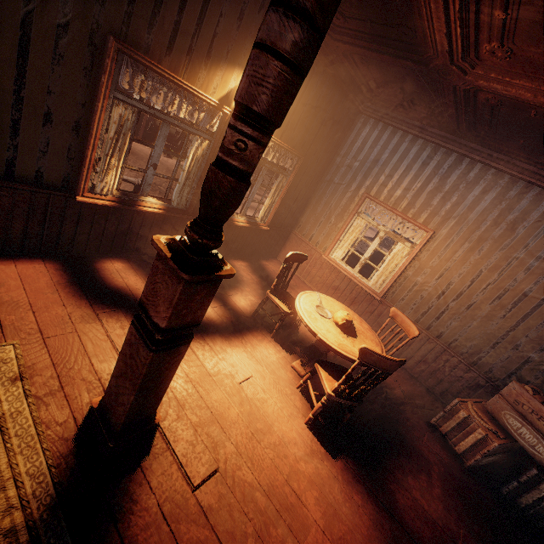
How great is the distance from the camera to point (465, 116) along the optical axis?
152 inches

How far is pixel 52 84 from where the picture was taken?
2.47m

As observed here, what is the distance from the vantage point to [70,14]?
229 centimetres

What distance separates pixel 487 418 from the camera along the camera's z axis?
3906mm

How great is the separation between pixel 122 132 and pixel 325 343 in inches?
130

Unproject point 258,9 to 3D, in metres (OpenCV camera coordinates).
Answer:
(-0.16, -3.13, 3.25)

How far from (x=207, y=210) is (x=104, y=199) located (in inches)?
104

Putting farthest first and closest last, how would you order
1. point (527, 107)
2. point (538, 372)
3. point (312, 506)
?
1. point (538, 372)
2. point (527, 107)
3. point (312, 506)

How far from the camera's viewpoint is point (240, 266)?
18.7 feet

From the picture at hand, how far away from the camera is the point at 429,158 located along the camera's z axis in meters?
5.08

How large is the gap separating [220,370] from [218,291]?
62.7 inches

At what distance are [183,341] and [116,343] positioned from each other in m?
1.44

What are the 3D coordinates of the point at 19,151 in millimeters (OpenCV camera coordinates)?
(-2407, -1149, 2598)

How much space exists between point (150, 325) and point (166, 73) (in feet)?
9.27

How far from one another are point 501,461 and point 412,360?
1.82 m

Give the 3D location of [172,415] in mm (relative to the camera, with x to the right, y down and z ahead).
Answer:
(-875, 1266, 2404)

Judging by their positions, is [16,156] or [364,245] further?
[364,245]

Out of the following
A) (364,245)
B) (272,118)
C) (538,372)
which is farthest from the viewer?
(364,245)

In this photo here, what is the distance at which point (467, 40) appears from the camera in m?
2.50

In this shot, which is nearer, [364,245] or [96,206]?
[96,206]

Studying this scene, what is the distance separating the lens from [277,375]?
350 cm

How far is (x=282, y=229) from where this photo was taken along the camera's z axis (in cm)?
650
